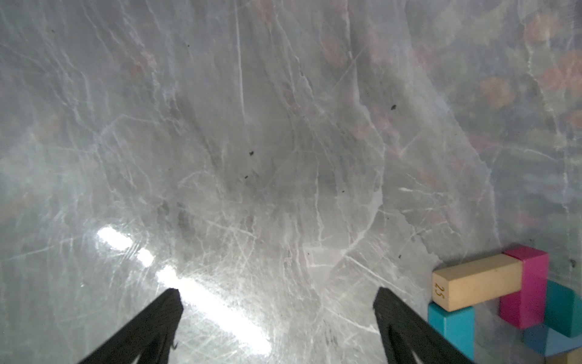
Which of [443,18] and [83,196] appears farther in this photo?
[443,18]

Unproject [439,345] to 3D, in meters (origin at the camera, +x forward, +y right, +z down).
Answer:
(0.062, 0.048, 0.047)

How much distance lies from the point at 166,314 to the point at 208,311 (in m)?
0.057

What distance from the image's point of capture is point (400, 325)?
3.01 inches

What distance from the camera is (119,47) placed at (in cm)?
10.8

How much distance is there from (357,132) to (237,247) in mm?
108

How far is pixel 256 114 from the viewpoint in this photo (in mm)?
125

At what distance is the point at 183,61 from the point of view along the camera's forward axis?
114 mm

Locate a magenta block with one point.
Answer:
(524, 287)

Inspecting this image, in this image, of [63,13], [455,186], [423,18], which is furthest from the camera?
[455,186]

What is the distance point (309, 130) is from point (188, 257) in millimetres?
107

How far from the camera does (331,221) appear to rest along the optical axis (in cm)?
14.3

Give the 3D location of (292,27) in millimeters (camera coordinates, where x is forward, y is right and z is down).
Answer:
(125, 6, -89)

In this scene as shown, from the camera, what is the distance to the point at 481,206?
170mm

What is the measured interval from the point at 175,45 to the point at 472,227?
0.819ft

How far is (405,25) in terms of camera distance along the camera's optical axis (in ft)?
0.458

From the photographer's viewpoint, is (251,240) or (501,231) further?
(501,231)

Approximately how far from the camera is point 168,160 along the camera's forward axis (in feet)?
0.387
